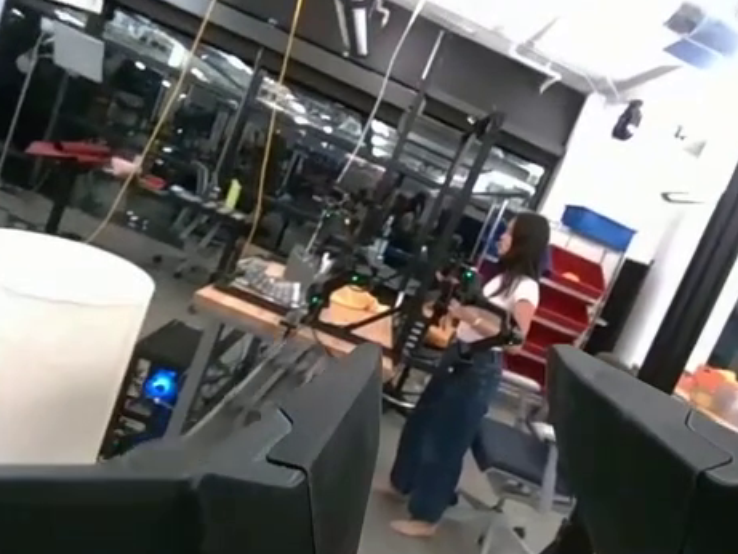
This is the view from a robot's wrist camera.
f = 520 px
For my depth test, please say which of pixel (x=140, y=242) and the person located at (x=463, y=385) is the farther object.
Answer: pixel (x=140, y=242)
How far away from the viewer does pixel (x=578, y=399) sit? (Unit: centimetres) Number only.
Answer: 8
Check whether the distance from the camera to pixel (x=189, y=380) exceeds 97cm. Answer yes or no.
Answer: yes
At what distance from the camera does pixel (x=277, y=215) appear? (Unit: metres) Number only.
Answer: 4.48
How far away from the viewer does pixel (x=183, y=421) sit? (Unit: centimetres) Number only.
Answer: 214
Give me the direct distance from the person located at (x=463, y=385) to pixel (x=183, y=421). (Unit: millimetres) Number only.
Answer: 1171
